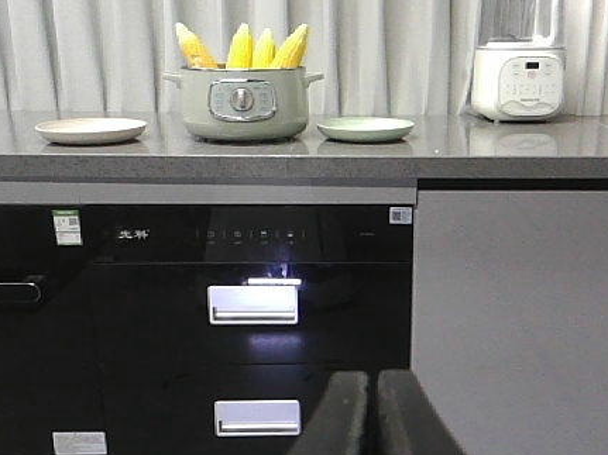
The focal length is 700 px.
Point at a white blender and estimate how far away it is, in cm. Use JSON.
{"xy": [521, 52], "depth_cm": 156.1}
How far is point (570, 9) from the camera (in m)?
1.727
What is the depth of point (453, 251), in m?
1.257
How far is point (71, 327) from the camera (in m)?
1.287
